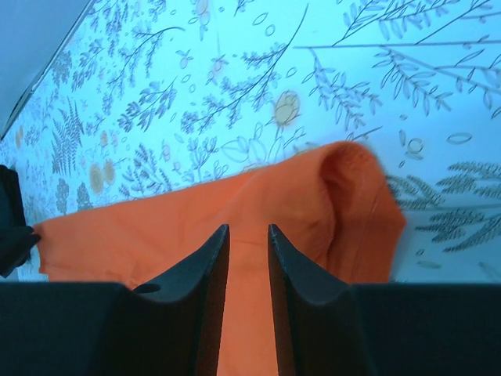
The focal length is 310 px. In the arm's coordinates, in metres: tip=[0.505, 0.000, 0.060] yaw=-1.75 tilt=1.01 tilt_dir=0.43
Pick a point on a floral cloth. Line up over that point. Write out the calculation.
Floral cloth: pixel (166, 97)
Going straight down, the gripper lands at: (298, 218)
Error right in the image ≈ -0.131 m
Error up in the image ≈ 0.086 m
Image right, in the arm's axes = (cos(yaw), sin(yaw)) = (cos(-1.75), sin(-1.75)) = (-0.178, -0.984)
Image up, in the arm's axes = (-sin(yaw), cos(yaw)) = (0.984, -0.178)
Move = error right · image right + error up · image up = -0.131 · (-0.178, -0.984) + 0.086 · (0.984, -0.178) = (0.108, 0.114) m
New position = tip + move = (0.505, 0.000) + (0.108, 0.114) = (0.613, 0.114) m
Length of the move = √(0.108² + 0.114²) = 0.157 m
Lined up before the move (within 0.02 m)? 0.157 ≥ 0.02, so no
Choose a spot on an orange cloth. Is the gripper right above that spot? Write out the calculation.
Orange cloth: pixel (327, 197)
Going straight down, the gripper lands at: (298, 218)
Error right in the image ≈ 0.024 m
Error up in the image ≈ 0.014 m
Image right, in the arm's axes = (cos(yaw), sin(yaw)) = (cos(-1.75), sin(-1.75)) = (-0.178, -0.984)
Image up, in the arm's axes = (-sin(yaw), cos(yaw)) = (0.984, -0.178)
Move = error right · image right + error up · image up = 0.024 · (-0.178, -0.984) + 0.014 · (0.984, -0.178) = (0.010, -0.026) m
New position = tip + move = (0.505, 0.000) + (0.010, -0.026) = (0.515, -0.026) m
Length of the move = √(0.010² + (-0.026)²) = 0.028 m
Lined up (within 0.02 m)? 0.028 ≥ 0.02, so no
